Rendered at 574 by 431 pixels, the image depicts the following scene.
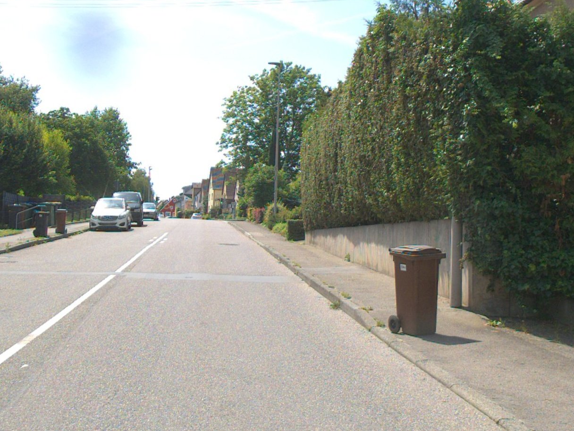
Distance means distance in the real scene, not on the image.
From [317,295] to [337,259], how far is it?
5799 millimetres

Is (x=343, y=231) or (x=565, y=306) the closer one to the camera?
(x=565, y=306)

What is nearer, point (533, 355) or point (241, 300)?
point (533, 355)

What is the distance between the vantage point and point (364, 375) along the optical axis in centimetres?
693

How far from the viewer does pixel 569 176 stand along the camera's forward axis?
31.7ft

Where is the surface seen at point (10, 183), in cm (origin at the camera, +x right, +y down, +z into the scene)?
(-1376, -151, 3713)

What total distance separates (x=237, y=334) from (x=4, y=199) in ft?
101

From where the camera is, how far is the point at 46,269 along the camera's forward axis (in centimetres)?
1620

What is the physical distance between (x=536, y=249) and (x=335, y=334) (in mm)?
2563

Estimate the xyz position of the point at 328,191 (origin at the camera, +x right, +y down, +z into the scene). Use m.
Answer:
(1.10, -0.61, 20.56)

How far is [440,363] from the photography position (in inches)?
286

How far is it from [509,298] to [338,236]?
10118 mm

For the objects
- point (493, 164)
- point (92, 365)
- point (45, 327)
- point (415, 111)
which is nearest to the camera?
point (92, 365)

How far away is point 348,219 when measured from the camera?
1905 cm

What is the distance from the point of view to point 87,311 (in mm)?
10116

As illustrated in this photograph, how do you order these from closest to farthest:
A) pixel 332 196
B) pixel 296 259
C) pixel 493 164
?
pixel 493 164
pixel 296 259
pixel 332 196

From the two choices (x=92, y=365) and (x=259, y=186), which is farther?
(x=259, y=186)

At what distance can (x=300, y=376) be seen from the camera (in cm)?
675

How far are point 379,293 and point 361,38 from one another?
5094 mm

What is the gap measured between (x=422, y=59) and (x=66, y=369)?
6745 mm

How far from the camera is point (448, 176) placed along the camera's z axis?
34.3 ft

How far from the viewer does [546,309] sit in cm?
1027

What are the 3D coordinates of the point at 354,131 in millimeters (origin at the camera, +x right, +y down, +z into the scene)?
(1378, -1626, 15630)
